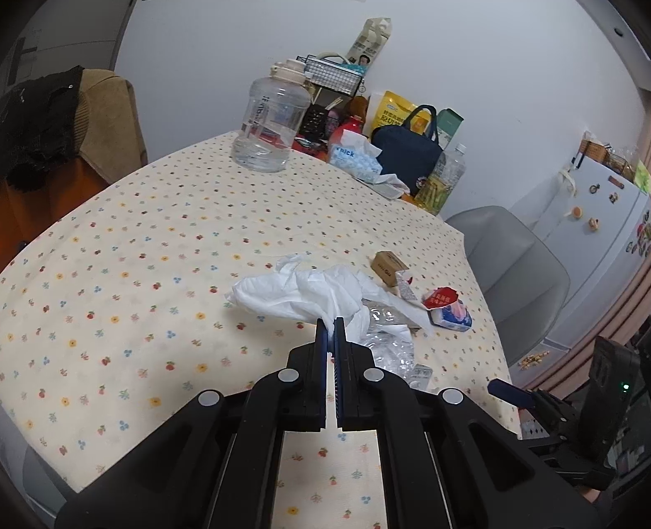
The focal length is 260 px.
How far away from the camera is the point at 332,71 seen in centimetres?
72.1

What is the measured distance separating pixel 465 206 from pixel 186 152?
1169mm

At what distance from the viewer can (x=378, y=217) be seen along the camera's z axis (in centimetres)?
50.7

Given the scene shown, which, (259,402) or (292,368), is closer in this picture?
(259,402)

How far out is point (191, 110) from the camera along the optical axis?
94.7cm

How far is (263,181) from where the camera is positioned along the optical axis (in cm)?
42.7

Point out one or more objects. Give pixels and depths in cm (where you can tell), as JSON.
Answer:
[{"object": "crumpled white tissue", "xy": [298, 292], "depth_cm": 14.0}, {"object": "clothes-draped chair", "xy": [66, 133]}]

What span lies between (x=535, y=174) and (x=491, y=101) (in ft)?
1.447

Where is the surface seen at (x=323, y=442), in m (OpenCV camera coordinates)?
(-0.002, 0.134, 0.158)

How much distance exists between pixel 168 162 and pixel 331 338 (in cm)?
41.9

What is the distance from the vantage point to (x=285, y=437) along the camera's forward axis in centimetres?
15.2

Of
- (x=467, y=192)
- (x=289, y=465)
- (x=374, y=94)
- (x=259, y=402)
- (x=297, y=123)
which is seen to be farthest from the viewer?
(x=467, y=192)

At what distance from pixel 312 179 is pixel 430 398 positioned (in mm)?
511

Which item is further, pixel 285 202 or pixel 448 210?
pixel 448 210

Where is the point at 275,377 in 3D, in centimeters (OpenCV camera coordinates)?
(-1.7, 3.8, 7.8)

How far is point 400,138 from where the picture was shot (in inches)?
26.36

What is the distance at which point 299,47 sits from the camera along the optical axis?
75.3 centimetres

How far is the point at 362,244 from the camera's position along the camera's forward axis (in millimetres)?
394
